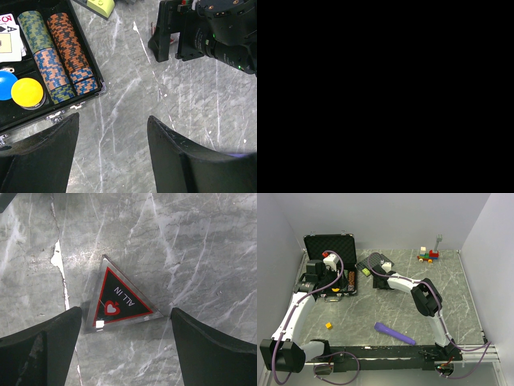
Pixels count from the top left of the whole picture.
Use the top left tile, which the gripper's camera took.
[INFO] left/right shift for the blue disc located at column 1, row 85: 0.192 m to the left.
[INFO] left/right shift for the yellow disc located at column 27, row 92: 0.152 m to the left.
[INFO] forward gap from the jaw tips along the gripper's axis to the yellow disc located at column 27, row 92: 0.109 m.
